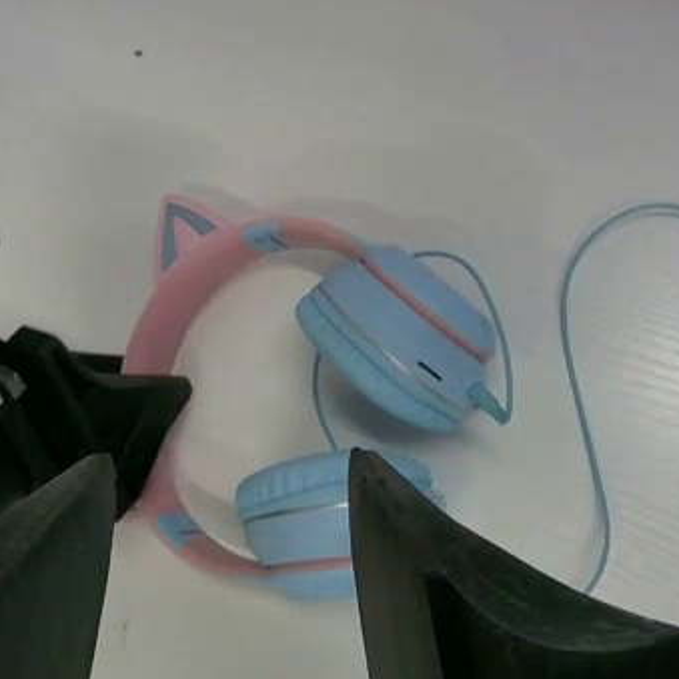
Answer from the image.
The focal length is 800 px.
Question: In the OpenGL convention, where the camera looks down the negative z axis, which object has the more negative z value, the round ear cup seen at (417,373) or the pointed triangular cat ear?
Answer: The pointed triangular cat ear

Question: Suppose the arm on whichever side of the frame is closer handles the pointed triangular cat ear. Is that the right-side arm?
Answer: No

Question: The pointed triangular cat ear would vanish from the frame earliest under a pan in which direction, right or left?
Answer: Right

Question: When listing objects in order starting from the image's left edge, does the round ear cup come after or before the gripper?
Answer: After

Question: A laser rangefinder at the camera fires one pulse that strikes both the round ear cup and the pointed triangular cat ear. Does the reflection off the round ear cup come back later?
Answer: No

